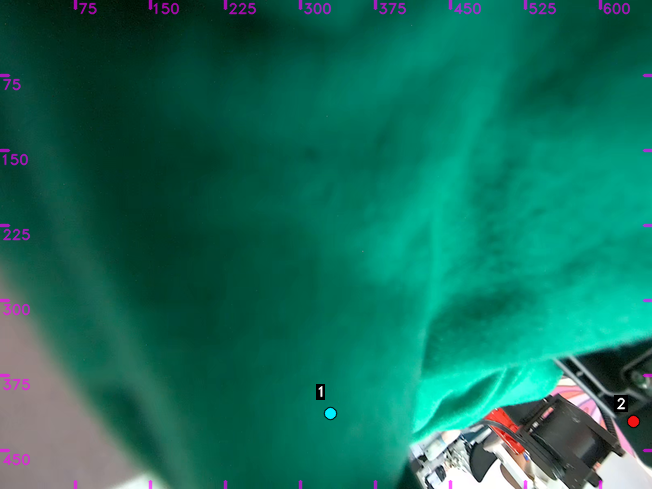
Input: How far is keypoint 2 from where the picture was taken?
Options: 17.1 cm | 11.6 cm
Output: 11.6 cm
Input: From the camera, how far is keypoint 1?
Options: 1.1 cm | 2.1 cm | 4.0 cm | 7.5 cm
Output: 7.5 cm
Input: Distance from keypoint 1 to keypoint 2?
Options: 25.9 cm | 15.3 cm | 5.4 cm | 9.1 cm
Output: 15.3 cm
